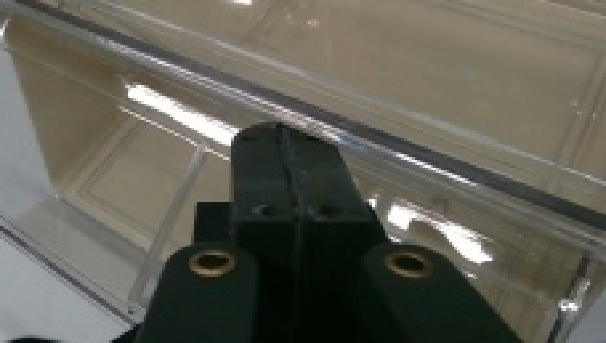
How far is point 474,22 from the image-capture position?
21.0cm

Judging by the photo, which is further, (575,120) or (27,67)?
(27,67)

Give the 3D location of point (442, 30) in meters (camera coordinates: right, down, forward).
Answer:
(0.049, -0.050, 0.211)

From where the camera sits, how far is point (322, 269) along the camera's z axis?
8.1 cm

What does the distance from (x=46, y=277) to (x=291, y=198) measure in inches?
10.72

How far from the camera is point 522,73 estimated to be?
0.20 meters

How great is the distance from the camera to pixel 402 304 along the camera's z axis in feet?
0.21

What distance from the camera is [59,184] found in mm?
340

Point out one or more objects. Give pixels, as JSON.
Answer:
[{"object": "clear plastic two-tier bin", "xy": [397, 57]}]

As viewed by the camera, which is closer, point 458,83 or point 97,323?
point 458,83

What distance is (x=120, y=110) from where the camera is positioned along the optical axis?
362mm

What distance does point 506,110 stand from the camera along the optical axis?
0.636 feet

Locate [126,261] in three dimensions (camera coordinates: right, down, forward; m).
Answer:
(-0.098, 0.050, 0.314)

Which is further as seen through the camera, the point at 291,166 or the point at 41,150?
the point at 41,150

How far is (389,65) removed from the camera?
0.21 metres

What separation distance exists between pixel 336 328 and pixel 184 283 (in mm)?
25

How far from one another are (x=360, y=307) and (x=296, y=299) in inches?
0.49
